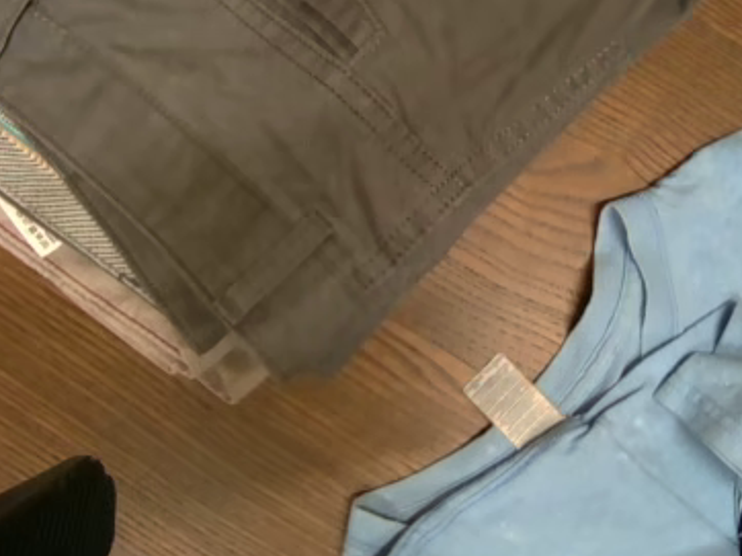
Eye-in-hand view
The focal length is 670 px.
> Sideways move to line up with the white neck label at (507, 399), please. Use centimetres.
right 3.6
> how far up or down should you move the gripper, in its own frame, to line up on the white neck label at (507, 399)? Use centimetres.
down 12.9
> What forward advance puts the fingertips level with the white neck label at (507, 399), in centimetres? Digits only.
18.8
